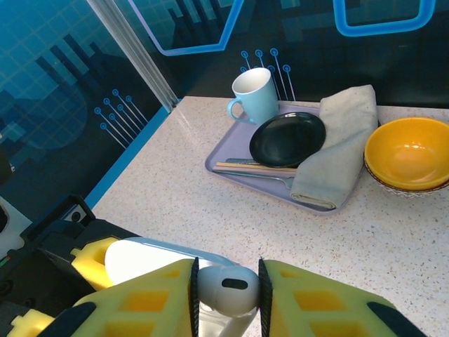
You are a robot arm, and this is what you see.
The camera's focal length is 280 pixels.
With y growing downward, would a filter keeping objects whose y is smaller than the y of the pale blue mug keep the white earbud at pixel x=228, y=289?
no
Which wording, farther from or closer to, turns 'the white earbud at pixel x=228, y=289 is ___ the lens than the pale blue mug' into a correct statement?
closer to
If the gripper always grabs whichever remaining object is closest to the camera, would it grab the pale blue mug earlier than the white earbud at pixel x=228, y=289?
no
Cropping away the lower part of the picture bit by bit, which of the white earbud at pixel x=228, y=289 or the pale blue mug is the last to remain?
the pale blue mug
